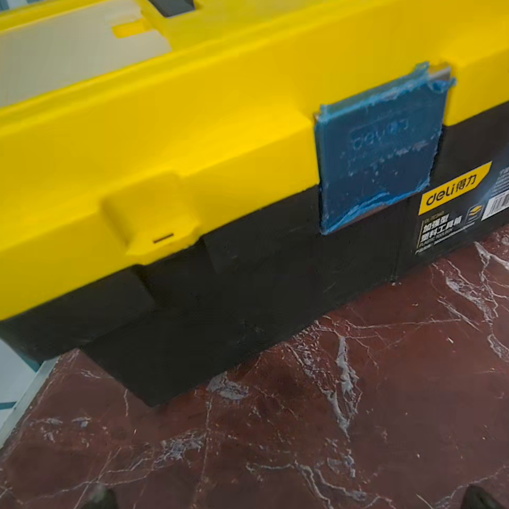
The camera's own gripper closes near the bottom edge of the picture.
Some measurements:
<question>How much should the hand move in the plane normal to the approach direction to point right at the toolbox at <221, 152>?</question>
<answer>left: 0.024 metres; up: 0.076 metres</answer>
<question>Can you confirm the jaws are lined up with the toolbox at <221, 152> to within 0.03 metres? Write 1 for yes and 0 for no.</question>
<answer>0</answer>
